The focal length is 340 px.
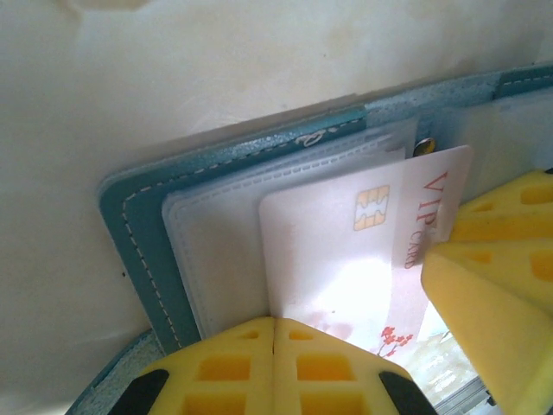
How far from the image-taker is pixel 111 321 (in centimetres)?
7.3

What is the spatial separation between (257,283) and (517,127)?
0.266 ft

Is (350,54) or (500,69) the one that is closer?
(350,54)

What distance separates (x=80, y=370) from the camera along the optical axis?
76 millimetres

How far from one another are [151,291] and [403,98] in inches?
2.74

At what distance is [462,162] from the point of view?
85 millimetres

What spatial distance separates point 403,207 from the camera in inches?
3.34

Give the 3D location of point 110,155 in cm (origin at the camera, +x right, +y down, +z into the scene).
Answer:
(-2.7, -0.9, 5.6)

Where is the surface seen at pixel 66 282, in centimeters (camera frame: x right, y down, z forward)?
(-3.9, 1.4, 6.4)

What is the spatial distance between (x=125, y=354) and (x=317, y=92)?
0.072 meters

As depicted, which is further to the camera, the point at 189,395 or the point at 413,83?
the point at 413,83

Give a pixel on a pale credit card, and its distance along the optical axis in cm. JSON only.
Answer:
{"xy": [346, 250], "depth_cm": 8.4}

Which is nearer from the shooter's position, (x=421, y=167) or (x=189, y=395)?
(x=189, y=395)

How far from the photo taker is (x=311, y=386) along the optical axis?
2.37 inches

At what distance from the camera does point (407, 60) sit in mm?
75

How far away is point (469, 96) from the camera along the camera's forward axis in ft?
0.266

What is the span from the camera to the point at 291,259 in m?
0.079

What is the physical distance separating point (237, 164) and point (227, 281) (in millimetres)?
27
